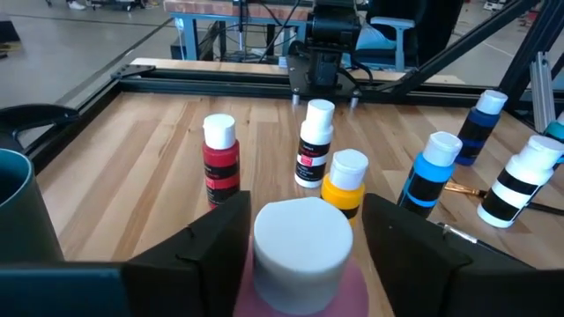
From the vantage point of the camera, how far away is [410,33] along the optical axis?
180.4 cm

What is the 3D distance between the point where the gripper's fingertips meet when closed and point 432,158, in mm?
190

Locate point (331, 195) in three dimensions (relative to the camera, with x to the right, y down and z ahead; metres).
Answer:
(0.038, 0.027, 0.225)

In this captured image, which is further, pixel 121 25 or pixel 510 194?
pixel 121 25

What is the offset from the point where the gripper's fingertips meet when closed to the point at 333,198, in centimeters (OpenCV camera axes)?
(2.9, 1.1, 11.5)

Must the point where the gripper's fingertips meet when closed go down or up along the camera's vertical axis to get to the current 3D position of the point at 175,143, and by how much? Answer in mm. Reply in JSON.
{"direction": "up", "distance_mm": 43}

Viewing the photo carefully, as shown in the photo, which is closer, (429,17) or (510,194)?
(510,194)

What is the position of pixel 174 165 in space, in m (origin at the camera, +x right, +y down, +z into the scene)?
(-0.133, 0.005, 0.349)

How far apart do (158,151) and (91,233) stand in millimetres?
134

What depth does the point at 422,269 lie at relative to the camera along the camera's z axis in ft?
0.23

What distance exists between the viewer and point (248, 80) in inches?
21.75

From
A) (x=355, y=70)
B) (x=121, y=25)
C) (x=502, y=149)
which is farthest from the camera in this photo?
(x=121, y=25)

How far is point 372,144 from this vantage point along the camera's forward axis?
0.42 meters

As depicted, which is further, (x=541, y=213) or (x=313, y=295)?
(x=541, y=213)

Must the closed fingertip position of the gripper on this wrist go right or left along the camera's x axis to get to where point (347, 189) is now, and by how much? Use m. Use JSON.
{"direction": "right", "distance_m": 0.039}

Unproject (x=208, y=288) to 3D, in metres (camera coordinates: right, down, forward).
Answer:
(-0.016, 0.028, 0.062)

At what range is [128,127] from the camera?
0.41m

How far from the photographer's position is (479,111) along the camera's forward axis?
0.36 m

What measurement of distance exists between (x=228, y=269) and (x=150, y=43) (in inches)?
162.08

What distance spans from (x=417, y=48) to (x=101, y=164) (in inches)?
78.86

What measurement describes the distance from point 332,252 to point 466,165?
0.40 m

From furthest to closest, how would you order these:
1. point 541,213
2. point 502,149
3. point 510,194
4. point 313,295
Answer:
1. point 502,149
2. point 541,213
3. point 510,194
4. point 313,295

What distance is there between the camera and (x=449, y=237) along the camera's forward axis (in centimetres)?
7.0

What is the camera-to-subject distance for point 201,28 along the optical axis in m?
1.74

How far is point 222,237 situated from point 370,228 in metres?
0.05

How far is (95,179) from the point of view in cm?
31.8

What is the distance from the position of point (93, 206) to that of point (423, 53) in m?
2.09
